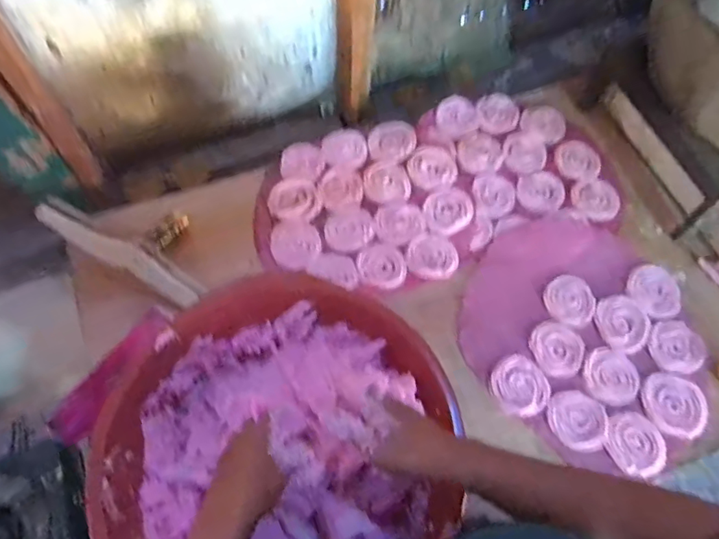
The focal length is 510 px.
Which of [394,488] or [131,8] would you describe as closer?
[394,488]

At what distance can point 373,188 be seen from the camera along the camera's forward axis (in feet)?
2.725

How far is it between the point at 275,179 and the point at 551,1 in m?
0.698

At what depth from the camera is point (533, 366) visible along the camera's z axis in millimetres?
703

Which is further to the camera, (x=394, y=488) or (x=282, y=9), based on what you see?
(x=282, y=9)

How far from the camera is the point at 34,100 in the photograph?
26.46 inches

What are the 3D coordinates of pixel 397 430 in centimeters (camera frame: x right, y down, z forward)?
(3.4, 14.1, 44.5)

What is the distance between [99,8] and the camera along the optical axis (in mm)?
672

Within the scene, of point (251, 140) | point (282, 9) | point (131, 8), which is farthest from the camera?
point (251, 140)

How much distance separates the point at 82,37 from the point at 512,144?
0.674 metres

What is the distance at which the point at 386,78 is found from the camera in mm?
1034

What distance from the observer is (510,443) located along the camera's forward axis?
0.668 metres

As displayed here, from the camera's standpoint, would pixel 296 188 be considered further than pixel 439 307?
Yes

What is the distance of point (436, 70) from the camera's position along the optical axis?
1.065 metres

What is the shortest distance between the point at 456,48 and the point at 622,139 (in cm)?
38.2

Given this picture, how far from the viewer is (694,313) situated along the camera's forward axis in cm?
78.4

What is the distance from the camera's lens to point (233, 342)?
2.075ft

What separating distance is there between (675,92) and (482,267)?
359 millimetres

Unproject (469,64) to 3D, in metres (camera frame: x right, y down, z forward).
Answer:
(0.232, -0.434, 1.073)

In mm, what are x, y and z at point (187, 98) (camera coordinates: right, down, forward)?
(-289, -287, 854)

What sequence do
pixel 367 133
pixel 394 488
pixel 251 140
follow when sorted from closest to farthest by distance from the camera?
1. pixel 394 488
2. pixel 367 133
3. pixel 251 140

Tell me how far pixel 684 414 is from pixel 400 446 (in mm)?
470

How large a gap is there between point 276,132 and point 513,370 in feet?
2.111
